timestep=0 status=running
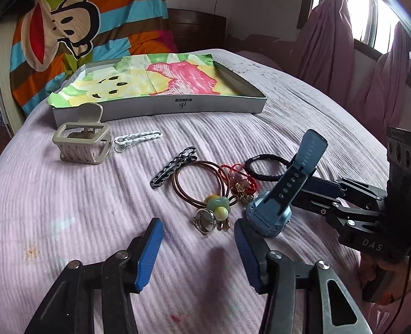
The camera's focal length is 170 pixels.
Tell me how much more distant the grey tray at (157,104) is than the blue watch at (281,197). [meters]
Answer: 0.076 m
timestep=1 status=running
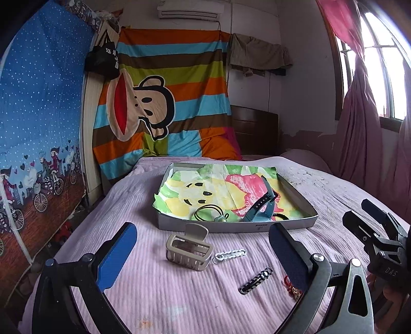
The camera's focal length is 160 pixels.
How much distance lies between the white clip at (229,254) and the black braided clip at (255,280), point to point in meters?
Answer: 0.057 m
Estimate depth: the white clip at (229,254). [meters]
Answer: 0.217 m
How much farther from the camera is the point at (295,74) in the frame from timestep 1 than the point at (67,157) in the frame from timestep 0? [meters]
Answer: 1.165 m
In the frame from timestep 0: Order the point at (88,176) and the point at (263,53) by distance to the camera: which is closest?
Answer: the point at (88,176)
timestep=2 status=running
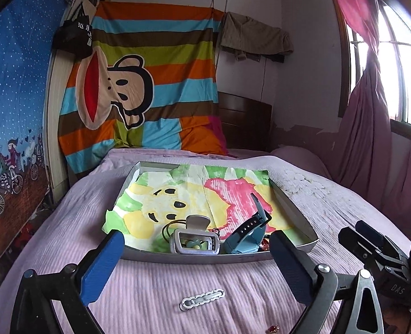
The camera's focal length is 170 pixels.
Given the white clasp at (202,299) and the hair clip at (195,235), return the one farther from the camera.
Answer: the hair clip
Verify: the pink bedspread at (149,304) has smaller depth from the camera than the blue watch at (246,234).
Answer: yes
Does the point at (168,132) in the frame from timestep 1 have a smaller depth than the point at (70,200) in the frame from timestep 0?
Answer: no
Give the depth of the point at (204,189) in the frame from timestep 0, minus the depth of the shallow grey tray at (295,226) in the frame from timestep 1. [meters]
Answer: -0.122 m
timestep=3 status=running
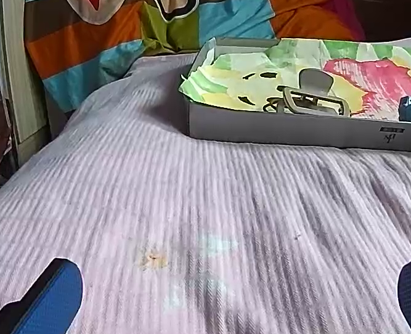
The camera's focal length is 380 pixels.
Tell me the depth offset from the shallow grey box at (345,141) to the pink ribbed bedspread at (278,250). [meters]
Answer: -0.122 m
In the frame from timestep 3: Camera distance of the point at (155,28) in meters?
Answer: 1.316 m
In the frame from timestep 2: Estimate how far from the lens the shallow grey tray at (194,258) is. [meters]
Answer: 0.195 m
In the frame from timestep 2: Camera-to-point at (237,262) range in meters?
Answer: 0.216 m
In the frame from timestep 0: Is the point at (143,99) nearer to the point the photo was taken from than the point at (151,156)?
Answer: no
